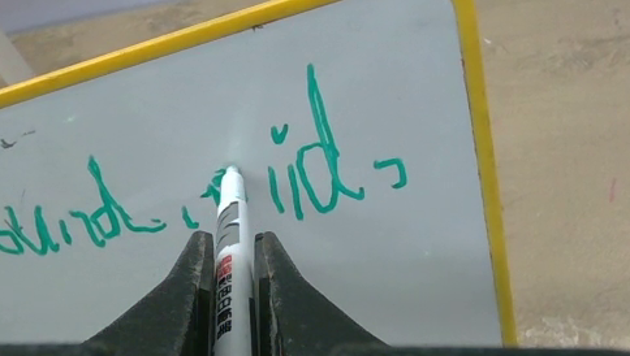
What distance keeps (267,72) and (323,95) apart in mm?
21

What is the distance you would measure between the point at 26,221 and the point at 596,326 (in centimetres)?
28.6

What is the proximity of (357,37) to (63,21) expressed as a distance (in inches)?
25.38

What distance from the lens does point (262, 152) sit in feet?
0.68

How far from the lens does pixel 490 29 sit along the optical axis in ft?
1.55

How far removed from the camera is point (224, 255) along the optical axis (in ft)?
0.47

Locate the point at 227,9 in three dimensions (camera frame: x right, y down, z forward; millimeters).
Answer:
(-94, -177, 587)

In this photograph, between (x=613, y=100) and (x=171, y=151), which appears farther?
(x=613, y=100)

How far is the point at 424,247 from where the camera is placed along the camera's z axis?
232mm

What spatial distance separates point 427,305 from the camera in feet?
0.81

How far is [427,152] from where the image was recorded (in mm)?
210

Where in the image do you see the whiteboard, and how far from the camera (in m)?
(72, 125), 0.196 m

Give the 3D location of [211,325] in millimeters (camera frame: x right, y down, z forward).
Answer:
(-21, 30, 113)

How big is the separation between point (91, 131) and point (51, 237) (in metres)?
0.05

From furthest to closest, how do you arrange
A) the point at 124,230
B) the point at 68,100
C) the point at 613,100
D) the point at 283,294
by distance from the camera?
1. the point at 613,100
2. the point at 124,230
3. the point at 68,100
4. the point at 283,294

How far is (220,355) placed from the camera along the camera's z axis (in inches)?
4.07

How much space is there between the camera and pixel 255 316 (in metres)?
0.12

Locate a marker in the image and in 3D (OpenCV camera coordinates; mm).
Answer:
[232, 281], at (-19, 24, 128)
